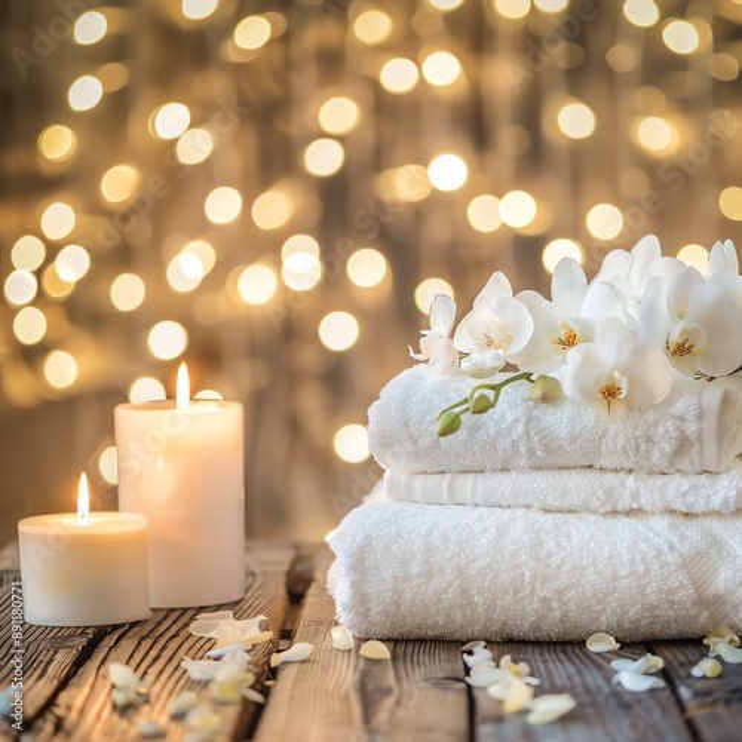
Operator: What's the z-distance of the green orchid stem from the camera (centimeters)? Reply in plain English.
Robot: Along the camera's viewing axis, the green orchid stem is 105.5 centimetres out.
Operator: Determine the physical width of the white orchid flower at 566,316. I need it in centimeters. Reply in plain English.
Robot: The white orchid flower at 566,316 is approximately 7.0 centimetres in width.
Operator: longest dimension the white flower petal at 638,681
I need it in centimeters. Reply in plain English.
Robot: The actual length of the white flower petal at 638,681 is close to 2.8 centimetres.
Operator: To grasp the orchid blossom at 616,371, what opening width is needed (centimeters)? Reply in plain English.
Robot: The orchid blossom at 616,371 is approximately 6.1 centimetres in width.
